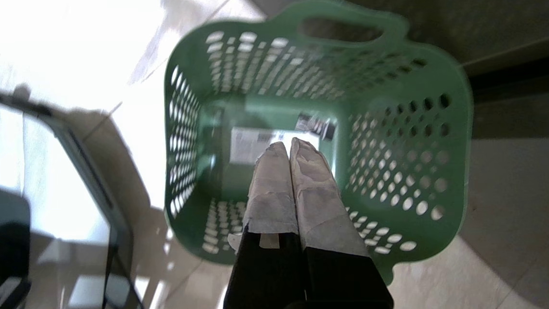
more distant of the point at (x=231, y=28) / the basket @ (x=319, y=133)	the basket @ (x=319, y=133)
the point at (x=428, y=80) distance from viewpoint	46 centimetres
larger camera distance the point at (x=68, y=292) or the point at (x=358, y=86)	the point at (x=358, y=86)
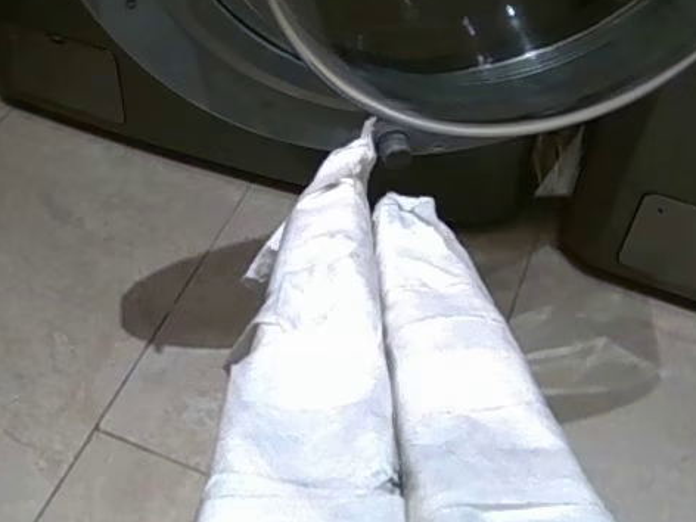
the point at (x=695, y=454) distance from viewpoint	97 centimetres
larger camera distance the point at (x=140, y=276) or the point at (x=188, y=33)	the point at (x=140, y=276)
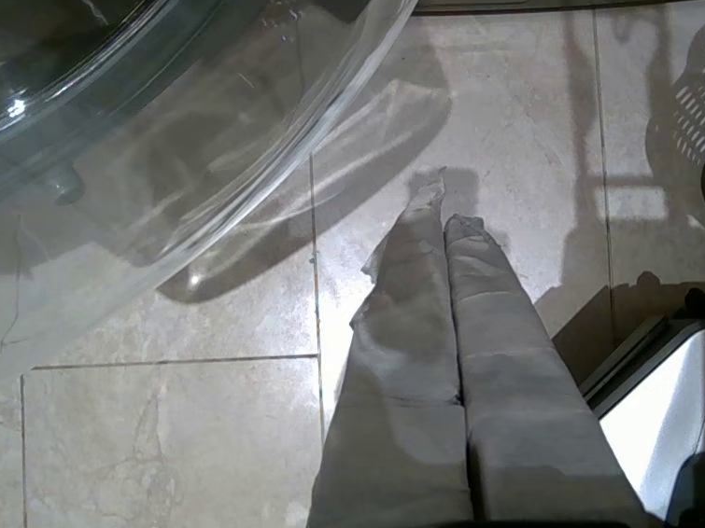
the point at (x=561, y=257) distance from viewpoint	69 centimetres
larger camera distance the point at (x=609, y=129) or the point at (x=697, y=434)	the point at (x=609, y=129)
